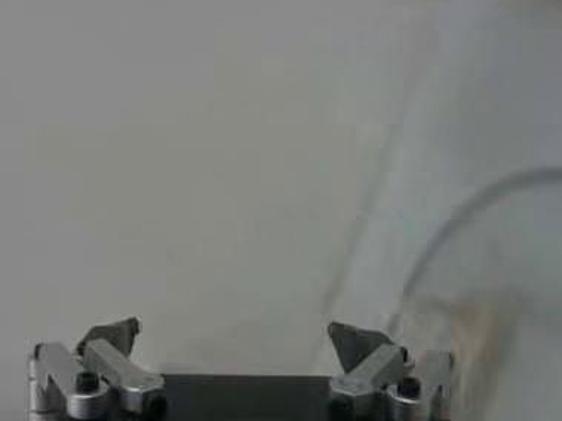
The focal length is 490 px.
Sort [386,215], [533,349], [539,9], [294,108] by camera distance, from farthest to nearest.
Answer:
1. [294,108]
2. [386,215]
3. [539,9]
4. [533,349]

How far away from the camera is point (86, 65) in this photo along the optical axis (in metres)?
0.584

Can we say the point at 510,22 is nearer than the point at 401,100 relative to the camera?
Yes

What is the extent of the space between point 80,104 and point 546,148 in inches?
19.46

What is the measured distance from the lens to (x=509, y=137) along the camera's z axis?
1.304 feet

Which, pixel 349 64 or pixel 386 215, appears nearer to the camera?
pixel 386 215

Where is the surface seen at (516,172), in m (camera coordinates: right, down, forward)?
(0.169, -0.027, 0.380)

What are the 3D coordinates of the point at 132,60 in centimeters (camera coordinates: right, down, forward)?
(-18.5, -18.7, 58.9)

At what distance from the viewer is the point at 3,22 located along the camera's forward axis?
56.9 centimetres

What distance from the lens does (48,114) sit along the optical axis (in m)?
0.582

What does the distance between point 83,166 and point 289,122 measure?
0.265m

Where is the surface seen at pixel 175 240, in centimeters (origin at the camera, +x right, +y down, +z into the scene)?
(-13.5, 3.9, 61.2)

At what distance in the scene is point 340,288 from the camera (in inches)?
24.75

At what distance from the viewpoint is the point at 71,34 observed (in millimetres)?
579

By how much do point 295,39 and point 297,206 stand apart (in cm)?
20.6

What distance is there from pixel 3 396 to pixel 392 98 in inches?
24.87

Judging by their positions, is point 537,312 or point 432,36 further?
point 432,36

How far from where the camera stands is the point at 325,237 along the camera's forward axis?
0.632 metres

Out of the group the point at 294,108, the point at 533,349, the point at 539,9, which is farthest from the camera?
the point at 294,108

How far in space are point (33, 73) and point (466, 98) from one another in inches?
19.39

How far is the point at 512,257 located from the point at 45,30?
56.1 cm

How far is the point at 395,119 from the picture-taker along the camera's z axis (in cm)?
59.6

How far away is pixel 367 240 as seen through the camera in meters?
0.588
